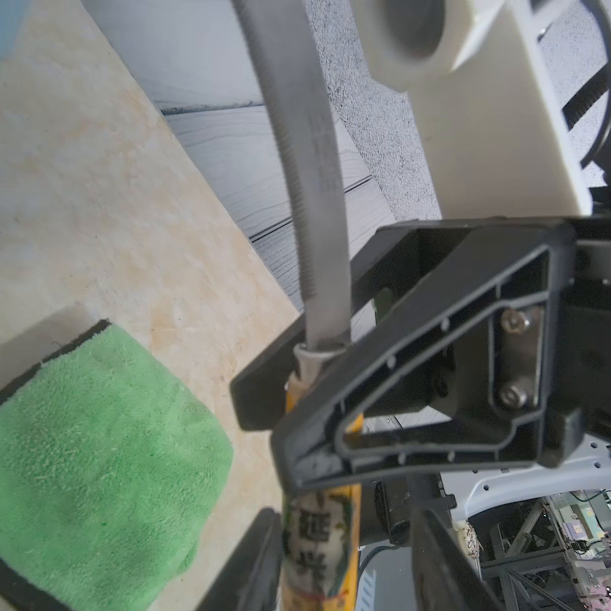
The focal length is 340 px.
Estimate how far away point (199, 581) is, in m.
0.269
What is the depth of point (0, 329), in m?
0.225
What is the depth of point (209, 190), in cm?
50.6
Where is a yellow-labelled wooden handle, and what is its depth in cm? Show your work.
Pixel: (320, 565)
Opposite edges: (284, 546), (358, 548)
Span in the image = sqrt((358 - 284)**2 + (548 - 546)**2) = 74 px
Real span ~ 1.8 cm
Depth = focal length * real span / span in the image = 340 * 1.8 / 74 = 8.3 cm
